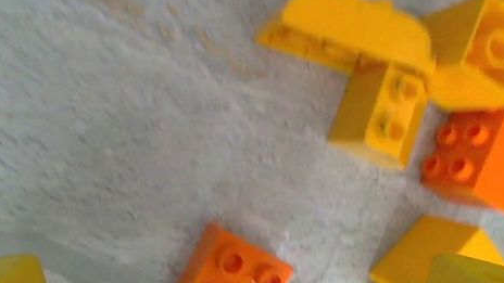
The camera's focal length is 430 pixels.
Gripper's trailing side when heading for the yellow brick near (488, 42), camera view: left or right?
left

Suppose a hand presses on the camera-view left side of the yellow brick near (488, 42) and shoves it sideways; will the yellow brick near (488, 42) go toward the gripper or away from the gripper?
away from the gripper

